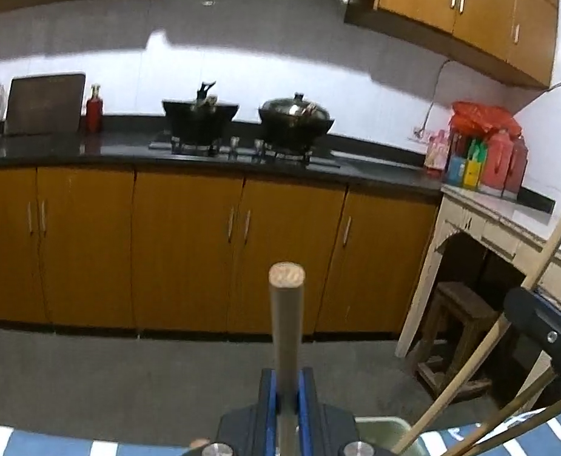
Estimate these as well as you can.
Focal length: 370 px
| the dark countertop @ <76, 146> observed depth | 1.26 meters. |
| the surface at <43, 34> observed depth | 1.40 meters. |
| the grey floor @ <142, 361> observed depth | 1.31 meters. |
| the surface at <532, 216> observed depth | 1.24 meters. |
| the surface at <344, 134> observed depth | 1.87 meters. |
